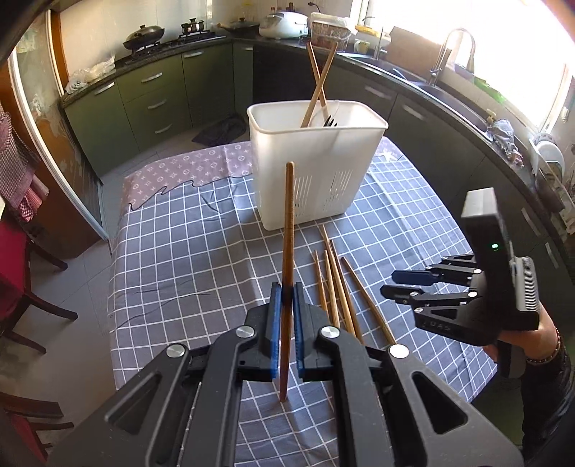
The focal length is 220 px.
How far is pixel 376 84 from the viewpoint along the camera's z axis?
678 mm

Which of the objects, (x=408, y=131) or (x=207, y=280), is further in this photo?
(x=408, y=131)

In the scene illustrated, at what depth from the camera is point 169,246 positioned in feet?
0.917

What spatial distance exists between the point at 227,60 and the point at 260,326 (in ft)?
5.964

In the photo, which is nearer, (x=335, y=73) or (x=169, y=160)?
(x=169, y=160)

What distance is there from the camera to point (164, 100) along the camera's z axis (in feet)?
3.876

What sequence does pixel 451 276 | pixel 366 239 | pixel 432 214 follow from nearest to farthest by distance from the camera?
pixel 451 276 → pixel 366 239 → pixel 432 214

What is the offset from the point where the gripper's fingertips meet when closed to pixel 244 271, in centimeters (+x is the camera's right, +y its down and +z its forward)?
(-5.1, 1.0, 13.9)

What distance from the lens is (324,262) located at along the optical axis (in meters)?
0.284

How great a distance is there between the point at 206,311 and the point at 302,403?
15.3 centimetres

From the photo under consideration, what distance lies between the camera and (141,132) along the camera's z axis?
48.72 inches

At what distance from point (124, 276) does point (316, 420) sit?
306 millimetres

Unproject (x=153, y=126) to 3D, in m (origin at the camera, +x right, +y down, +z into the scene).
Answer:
(-0.975, -0.803, 1.283)

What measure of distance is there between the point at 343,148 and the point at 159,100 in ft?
5.212

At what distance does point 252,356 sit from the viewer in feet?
0.219

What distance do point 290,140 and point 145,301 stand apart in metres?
0.255

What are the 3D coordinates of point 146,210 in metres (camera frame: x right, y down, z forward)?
(-0.229, -0.041, 0.310)

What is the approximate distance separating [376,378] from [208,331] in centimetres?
21.2

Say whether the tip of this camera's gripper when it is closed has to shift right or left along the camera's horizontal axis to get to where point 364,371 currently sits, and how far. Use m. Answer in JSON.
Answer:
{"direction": "right", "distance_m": 0.024}

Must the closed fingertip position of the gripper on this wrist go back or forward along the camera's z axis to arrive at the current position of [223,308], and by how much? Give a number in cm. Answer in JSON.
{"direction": "forward", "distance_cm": 11.2}

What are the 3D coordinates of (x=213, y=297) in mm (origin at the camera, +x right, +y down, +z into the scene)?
(-87, 74, 248)

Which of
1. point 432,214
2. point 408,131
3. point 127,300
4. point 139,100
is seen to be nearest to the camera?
point 127,300

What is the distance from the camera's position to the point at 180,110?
4.372 feet

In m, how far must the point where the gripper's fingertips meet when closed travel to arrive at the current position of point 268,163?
0.125

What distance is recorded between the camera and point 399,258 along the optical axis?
295 millimetres

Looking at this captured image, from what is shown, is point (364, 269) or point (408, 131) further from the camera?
point (408, 131)

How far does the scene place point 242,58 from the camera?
1.172 metres
